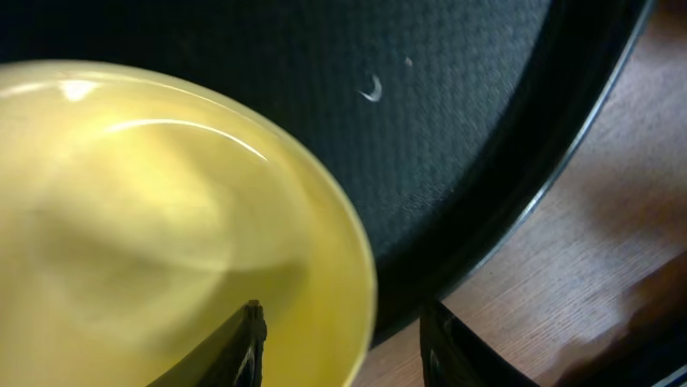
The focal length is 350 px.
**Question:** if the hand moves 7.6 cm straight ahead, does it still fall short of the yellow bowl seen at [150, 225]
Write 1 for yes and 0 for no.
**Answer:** 0

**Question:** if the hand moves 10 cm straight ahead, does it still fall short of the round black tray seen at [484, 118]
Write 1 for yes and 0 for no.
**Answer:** 0

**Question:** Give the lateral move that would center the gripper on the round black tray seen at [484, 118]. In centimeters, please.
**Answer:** right by 5.6 cm

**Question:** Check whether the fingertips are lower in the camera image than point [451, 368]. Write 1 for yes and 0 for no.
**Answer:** 0

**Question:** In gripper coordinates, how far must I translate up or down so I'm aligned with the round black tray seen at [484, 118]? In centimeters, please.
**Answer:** up by 3.9 cm

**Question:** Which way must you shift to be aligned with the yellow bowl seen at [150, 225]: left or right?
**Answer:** left

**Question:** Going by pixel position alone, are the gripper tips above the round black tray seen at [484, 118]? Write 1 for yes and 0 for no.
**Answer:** 0

